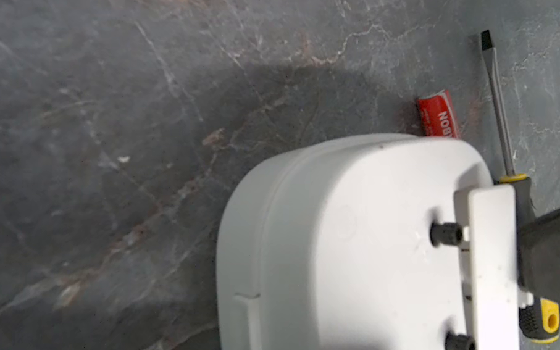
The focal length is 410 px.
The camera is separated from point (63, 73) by 92 millimetres.
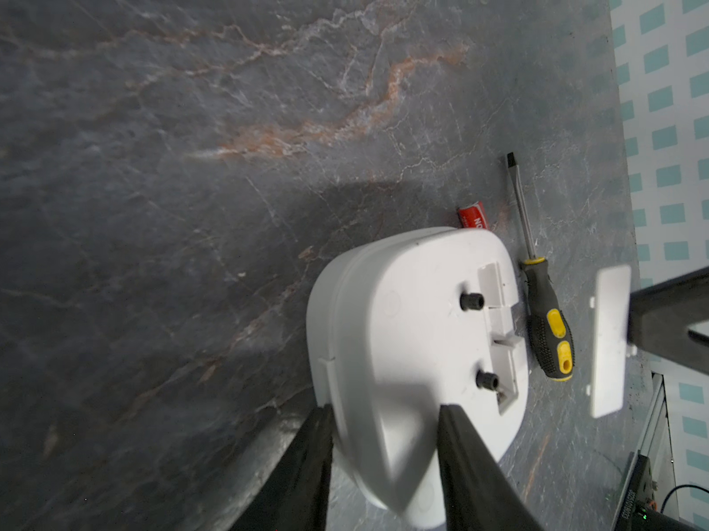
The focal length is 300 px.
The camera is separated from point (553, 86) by 266 millimetres.
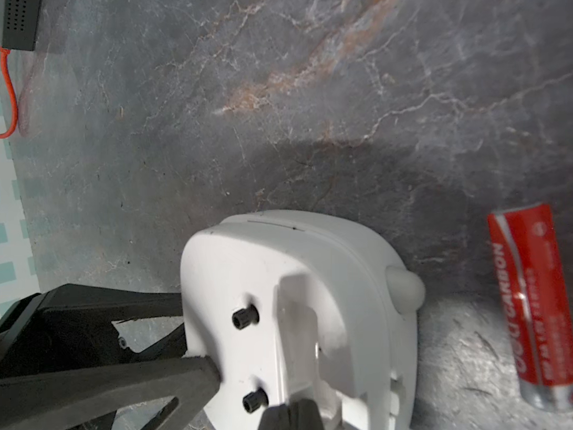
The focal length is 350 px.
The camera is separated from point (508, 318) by 90 millimetres.
